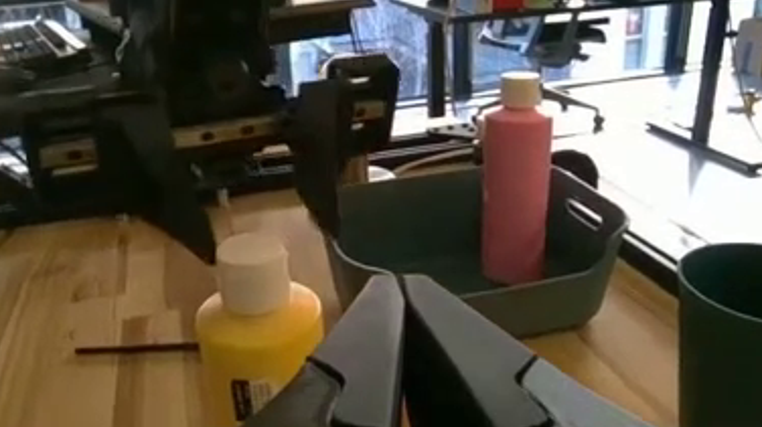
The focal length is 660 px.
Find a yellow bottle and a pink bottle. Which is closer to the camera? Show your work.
Yellow bottle: pixel (260, 328), depth ≈ 24.3 cm
Pink bottle: pixel (517, 126), depth ≈ 46.8 cm
Compare the depths: 24.3 < 46.8
Answer: yellow bottle
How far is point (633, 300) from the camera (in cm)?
49.3
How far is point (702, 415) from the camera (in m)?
0.33
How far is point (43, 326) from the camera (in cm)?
50.1
